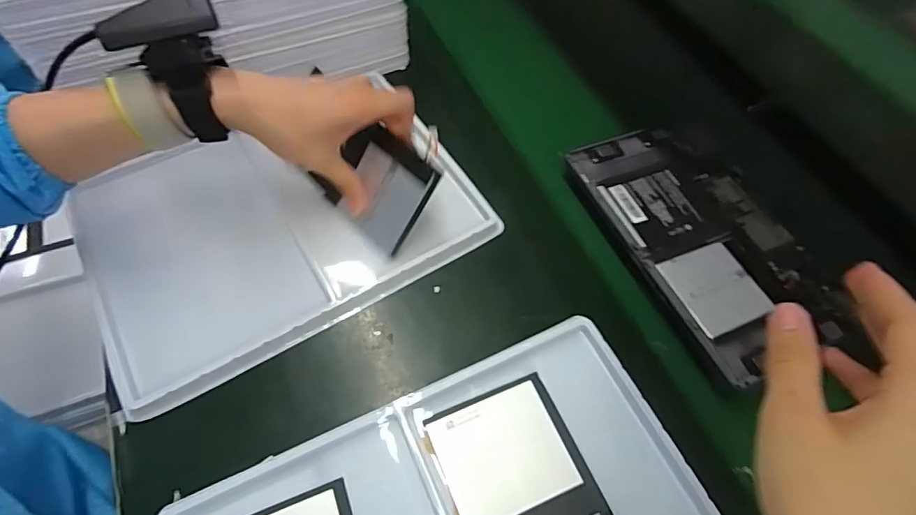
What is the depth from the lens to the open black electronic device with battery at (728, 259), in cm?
44.9
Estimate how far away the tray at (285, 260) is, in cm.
43.9
